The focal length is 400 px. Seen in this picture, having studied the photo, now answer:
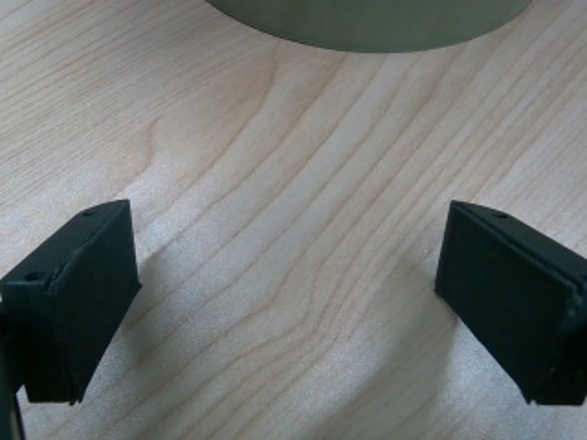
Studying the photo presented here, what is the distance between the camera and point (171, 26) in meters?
0.141

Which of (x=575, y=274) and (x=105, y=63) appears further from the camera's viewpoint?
(x=105, y=63)

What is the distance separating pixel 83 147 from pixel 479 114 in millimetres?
124

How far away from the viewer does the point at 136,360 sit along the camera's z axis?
0.090m

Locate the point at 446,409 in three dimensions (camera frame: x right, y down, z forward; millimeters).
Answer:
(34, 43, 92)

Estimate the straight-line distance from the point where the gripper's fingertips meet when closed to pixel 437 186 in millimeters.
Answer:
46

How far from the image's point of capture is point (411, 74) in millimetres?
138

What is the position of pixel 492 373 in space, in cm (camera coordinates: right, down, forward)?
(4.6, 3.6, 9.7)

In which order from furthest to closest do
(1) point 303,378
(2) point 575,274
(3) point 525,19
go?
(3) point 525,19 → (1) point 303,378 → (2) point 575,274

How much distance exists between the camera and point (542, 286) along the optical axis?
68mm

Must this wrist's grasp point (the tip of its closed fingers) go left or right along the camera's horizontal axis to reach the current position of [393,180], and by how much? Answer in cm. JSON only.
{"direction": "right", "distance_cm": 3.0}

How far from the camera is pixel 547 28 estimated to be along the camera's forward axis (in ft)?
0.505

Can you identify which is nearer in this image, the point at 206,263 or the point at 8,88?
the point at 206,263

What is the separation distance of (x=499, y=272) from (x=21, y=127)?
134mm

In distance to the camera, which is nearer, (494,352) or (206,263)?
(494,352)

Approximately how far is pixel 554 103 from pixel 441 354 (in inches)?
3.71

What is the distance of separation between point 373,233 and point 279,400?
49 mm

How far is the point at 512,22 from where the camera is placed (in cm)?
15.4

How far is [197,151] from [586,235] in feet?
0.364

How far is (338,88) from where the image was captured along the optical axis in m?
0.133

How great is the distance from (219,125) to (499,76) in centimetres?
9.6

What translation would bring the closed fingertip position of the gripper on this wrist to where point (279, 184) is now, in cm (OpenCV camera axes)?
(-0.3, -1.8, 0.1)

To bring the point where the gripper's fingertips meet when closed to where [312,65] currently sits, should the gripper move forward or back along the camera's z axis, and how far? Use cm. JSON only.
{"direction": "forward", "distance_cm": 2.3}

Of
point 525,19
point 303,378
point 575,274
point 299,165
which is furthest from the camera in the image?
point 525,19

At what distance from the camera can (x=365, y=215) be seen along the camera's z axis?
11.3cm

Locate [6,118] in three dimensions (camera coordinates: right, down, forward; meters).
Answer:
(-0.091, -0.032, 0.117)

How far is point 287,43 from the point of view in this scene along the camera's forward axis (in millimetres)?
141
